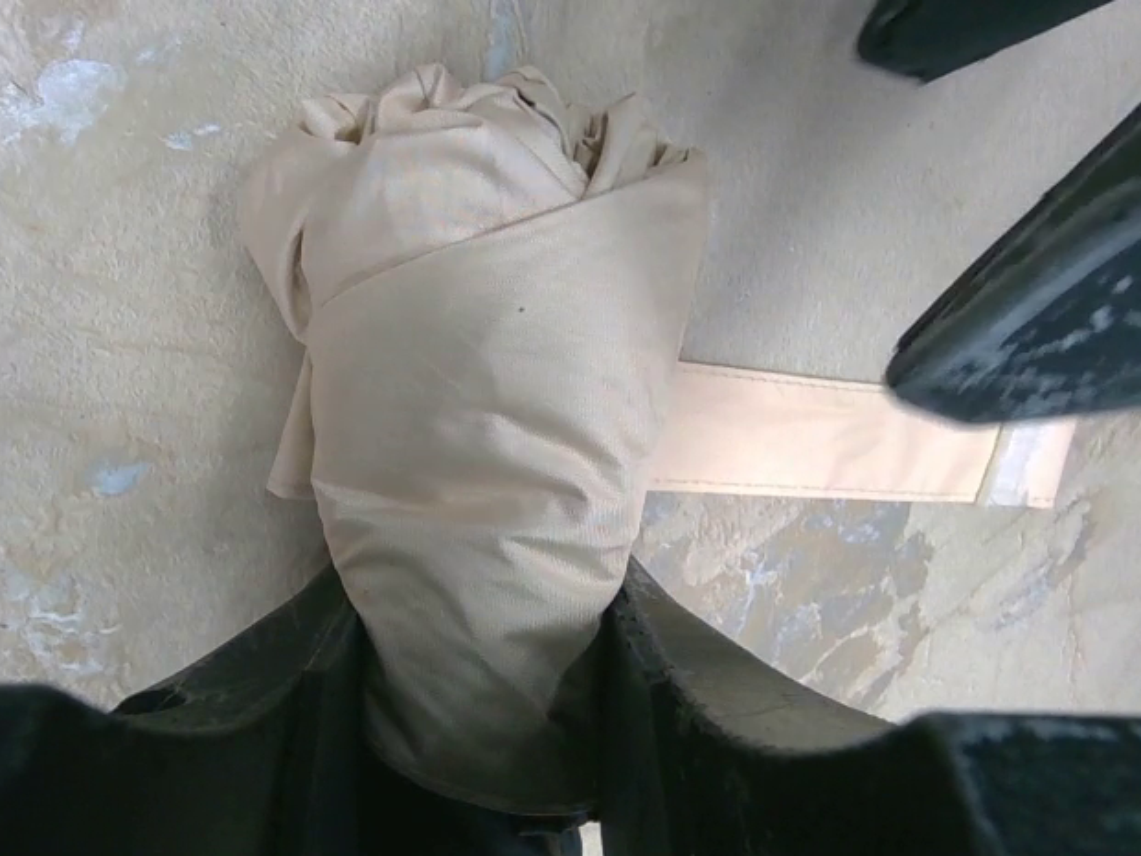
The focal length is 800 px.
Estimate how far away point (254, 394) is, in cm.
14.1
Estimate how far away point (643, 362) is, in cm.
10.8
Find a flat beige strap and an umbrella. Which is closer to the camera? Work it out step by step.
Flat beige strap: pixel (829, 436), depth ≈ 19.1 cm
Umbrella: pixel (478, 423), depth ≈ 10.0 cm
Compare the depths: 10.0 < 19.1
Closer: umbrella
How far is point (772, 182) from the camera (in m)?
0.163
